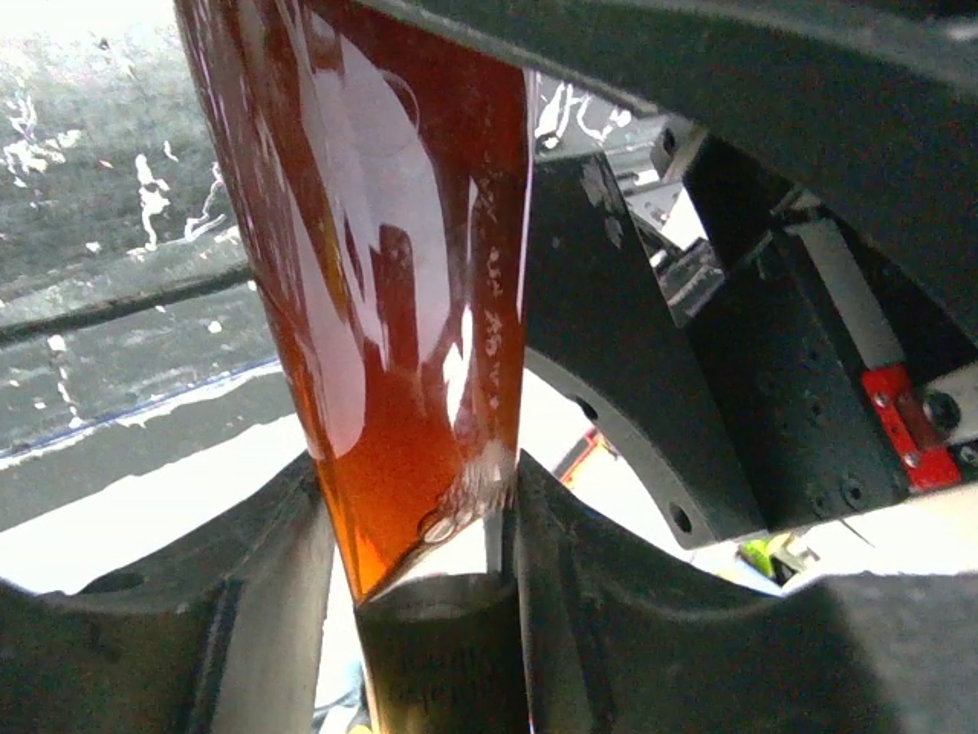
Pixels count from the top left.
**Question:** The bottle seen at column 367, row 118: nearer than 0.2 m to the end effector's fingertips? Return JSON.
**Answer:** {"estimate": true}

